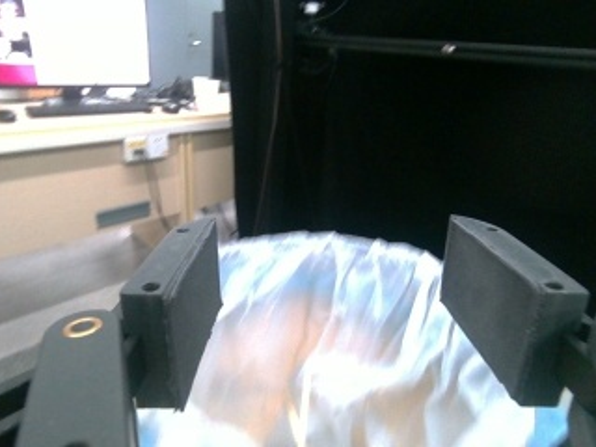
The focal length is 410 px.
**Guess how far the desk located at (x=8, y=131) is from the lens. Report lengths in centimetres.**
119.8 cm

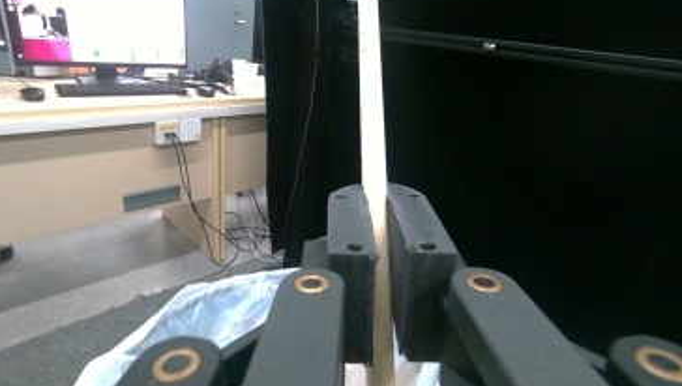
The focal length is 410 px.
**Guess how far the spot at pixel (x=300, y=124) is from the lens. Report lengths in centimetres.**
145.4 cm

